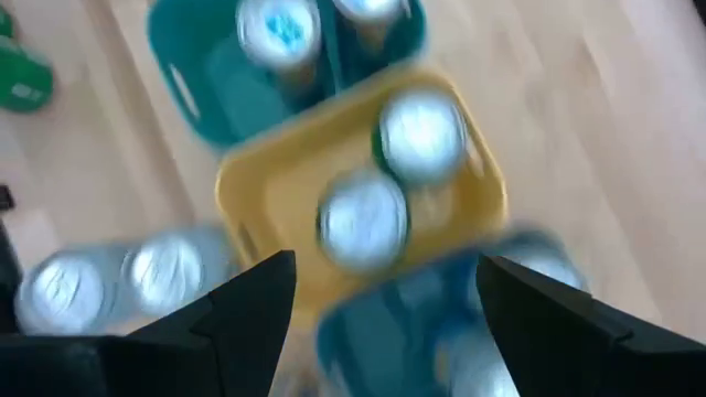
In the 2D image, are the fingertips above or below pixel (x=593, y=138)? below
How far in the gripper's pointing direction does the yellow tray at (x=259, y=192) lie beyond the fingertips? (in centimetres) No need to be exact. 22
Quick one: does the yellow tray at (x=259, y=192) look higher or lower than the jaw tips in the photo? higher
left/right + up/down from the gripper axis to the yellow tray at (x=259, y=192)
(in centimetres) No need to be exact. left 10; down 5
